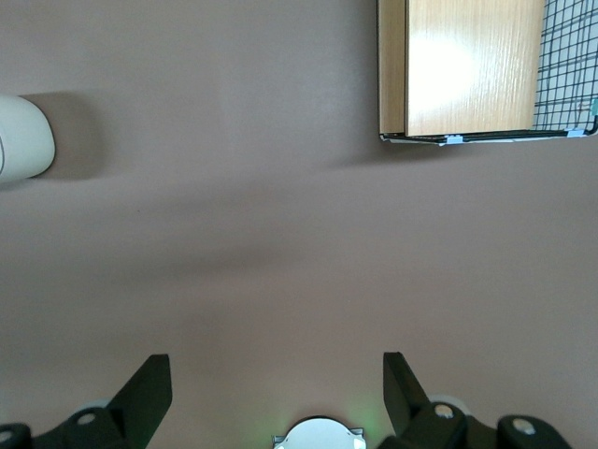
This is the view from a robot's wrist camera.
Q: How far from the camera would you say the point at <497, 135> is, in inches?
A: 15.7 in
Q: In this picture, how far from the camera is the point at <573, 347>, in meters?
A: 0.707 m
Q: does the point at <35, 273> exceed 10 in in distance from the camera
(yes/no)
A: yes
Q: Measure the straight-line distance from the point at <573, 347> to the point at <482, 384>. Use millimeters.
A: 191 mm
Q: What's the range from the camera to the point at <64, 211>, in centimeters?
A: 60.7 cm
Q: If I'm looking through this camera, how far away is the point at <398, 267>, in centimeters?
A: 65.1 cm
